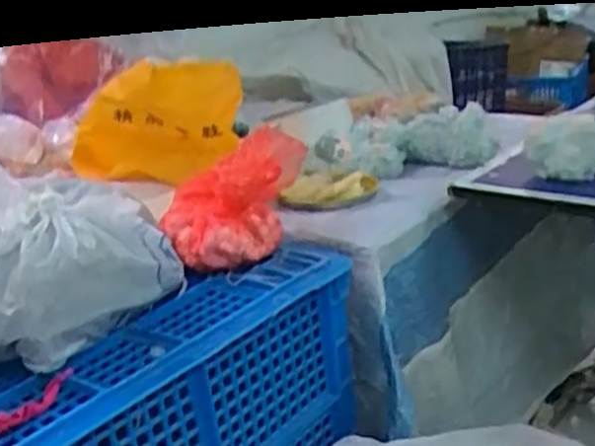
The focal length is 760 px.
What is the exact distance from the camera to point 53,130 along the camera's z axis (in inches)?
42.61

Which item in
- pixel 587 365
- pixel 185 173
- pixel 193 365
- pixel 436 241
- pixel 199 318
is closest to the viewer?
pixel 193 365

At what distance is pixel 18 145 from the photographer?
3.487 feet

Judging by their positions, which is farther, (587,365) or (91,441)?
(587,365)

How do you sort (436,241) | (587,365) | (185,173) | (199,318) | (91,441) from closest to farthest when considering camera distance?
(91,441), (199,318), (185,173), (436,241), (587,365)

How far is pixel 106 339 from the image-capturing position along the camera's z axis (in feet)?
2.229

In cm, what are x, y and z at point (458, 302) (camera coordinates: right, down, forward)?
(24.2, 11.9, 113.9)

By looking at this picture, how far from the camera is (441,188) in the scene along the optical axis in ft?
3.070

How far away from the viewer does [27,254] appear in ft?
1.994

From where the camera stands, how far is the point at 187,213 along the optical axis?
31.12 inches

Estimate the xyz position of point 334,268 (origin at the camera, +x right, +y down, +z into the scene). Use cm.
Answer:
(3.8, 4.8, 79.6)

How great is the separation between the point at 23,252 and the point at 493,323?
752mm

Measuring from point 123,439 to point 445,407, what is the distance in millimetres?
477

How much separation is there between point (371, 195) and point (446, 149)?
19.0cm

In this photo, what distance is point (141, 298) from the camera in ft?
2.138

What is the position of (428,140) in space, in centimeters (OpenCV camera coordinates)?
(18.1, -11.4, 104.8)

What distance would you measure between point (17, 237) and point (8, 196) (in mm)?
48

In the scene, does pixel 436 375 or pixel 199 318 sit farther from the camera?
pixel 436 375

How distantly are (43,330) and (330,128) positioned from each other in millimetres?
530

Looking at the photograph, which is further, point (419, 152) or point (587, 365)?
point (587, 365)

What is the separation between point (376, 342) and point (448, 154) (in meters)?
0.325

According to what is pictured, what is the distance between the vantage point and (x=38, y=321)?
0.601m

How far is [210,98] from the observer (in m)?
0.870
